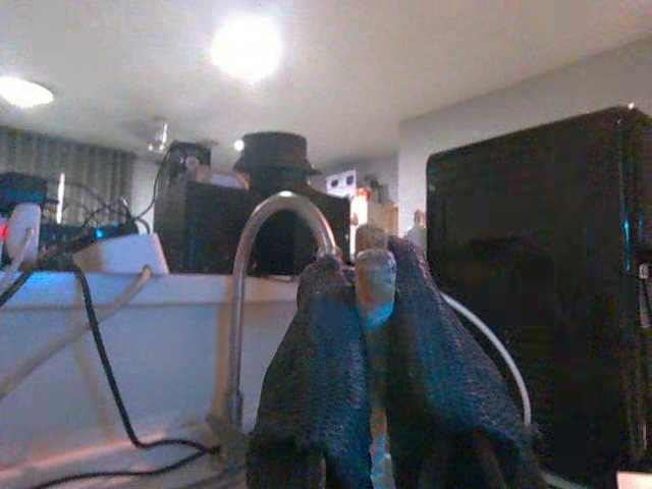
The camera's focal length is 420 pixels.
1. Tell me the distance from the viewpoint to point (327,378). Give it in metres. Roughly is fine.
About 0.06 m.
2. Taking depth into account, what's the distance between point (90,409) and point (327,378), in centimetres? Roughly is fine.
About 50 cm.
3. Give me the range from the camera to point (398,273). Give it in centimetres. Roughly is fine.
About 8 cm.
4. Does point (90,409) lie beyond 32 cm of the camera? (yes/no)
Yes.
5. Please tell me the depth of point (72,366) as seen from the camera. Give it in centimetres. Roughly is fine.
About 45 cm.
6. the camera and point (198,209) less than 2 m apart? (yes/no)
Yes.
